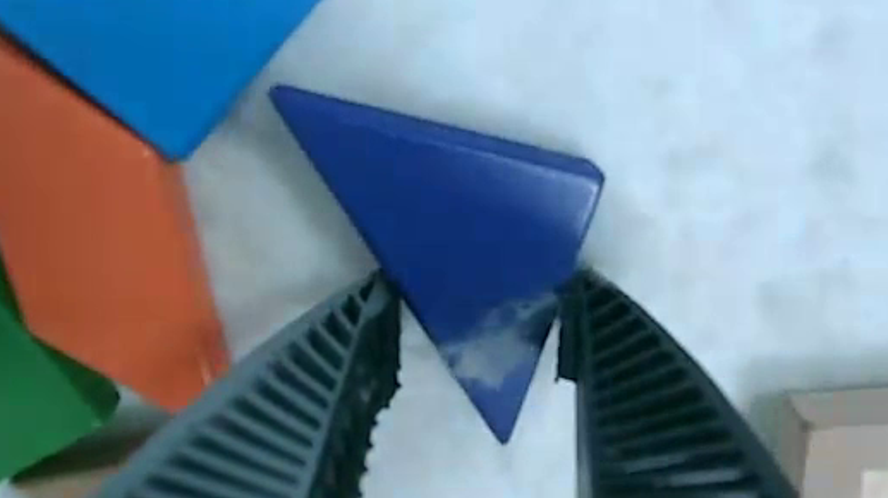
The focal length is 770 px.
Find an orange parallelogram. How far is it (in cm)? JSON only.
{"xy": [72, 203], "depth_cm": 10.4}
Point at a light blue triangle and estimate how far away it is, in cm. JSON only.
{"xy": [157, 40], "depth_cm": 9.8}
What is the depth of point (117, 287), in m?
0.108
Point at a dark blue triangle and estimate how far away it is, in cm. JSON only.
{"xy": [449, 220], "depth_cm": 10.7}
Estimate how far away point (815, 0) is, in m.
0.106
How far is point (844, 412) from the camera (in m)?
0.119
